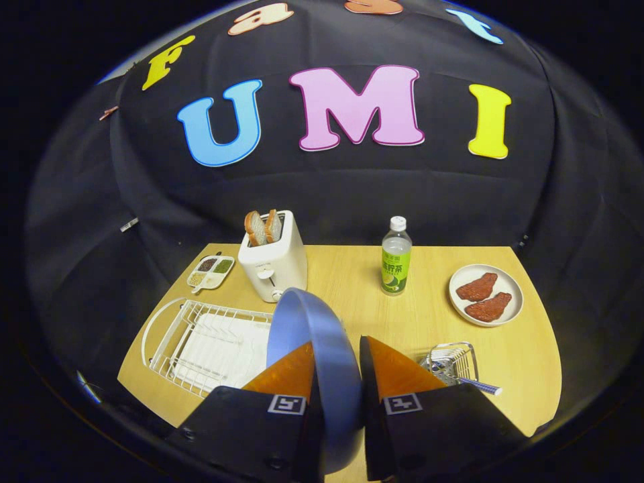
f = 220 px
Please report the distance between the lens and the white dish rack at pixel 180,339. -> 0.425 m from the camera.
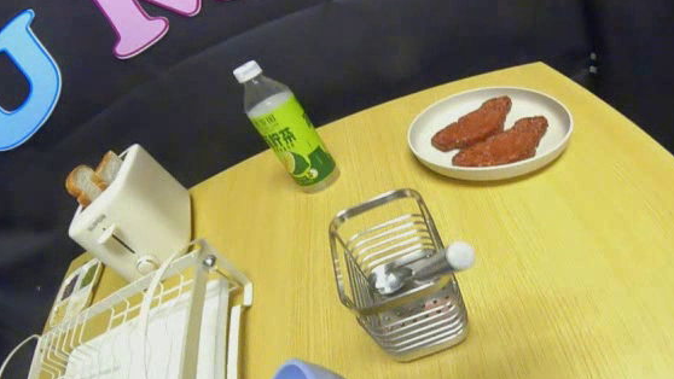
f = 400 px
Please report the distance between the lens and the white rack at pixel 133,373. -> 0.391 m from the camera.
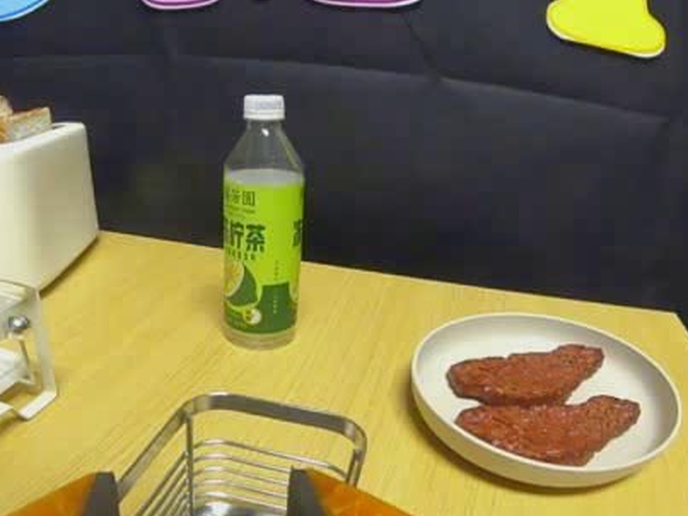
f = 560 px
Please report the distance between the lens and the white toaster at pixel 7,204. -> 0.410 m from the camera.
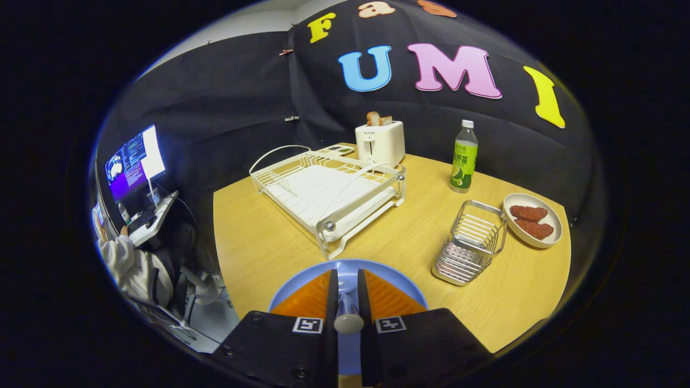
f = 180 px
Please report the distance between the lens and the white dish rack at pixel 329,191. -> 0.471 m from the camera.
